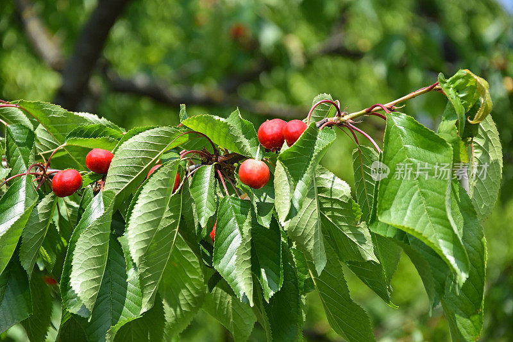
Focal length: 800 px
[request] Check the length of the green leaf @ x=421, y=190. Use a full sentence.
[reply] The actual length of the green leaf @ x=421, y=190 is close to 0.104 m.
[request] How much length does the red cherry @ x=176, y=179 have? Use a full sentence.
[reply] At full length, the red cherry @ x=176, y=179 measures close to 0.022 m.
